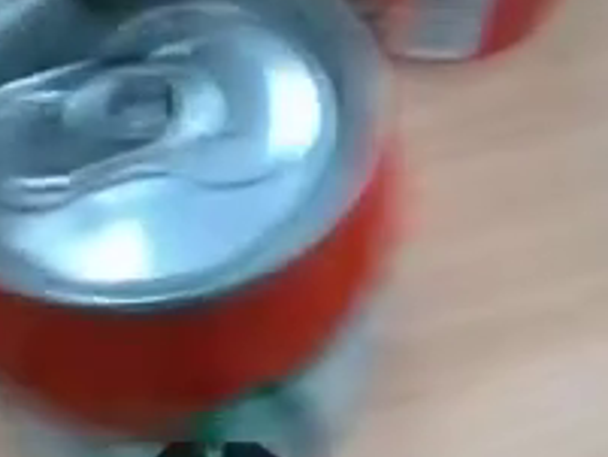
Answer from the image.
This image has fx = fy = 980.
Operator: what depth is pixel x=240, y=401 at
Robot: Around 11.6 cm.
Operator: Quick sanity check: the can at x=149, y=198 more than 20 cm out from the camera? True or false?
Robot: False
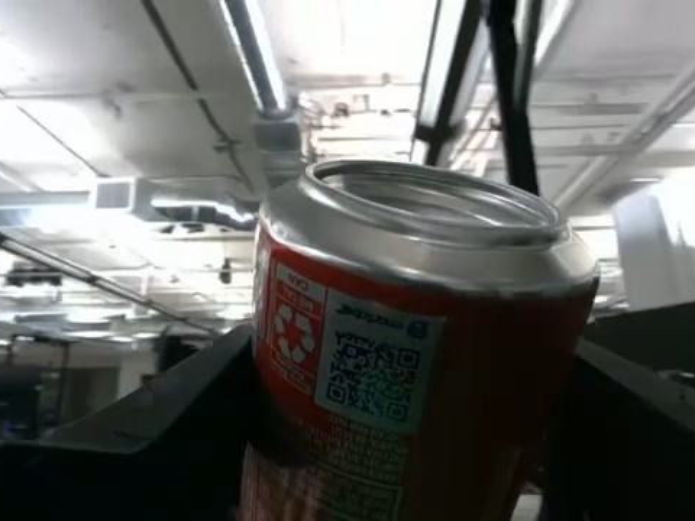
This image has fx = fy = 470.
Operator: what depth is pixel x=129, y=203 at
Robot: Around 368.6 cm.
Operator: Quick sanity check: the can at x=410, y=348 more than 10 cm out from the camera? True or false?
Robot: False
